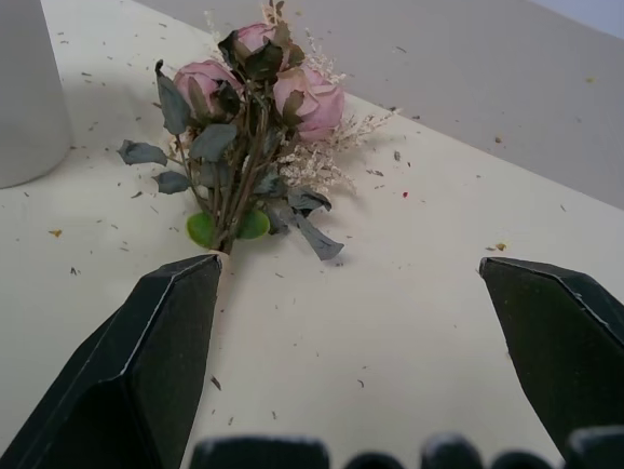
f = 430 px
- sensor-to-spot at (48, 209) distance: 24 centimeters
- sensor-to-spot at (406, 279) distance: 28 centimeters
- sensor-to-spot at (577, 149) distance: 44 centimeters
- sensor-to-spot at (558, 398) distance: 8 centimeters
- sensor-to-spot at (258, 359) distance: 22 centimeters
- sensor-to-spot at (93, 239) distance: 24 centimeters
